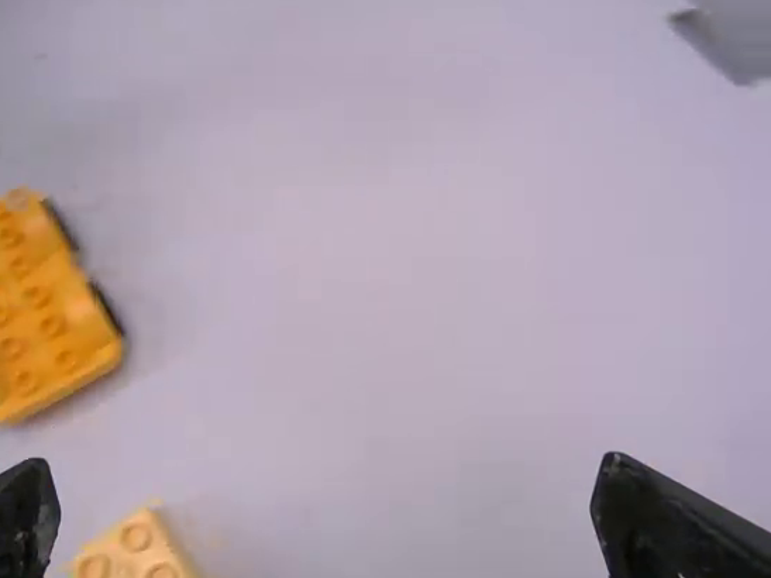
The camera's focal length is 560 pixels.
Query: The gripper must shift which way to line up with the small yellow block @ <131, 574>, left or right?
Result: left
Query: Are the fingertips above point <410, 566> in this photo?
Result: yes
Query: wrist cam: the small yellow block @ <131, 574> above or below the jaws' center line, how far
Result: down: 9.3 cm
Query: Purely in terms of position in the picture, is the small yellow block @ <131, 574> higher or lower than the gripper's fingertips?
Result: lower
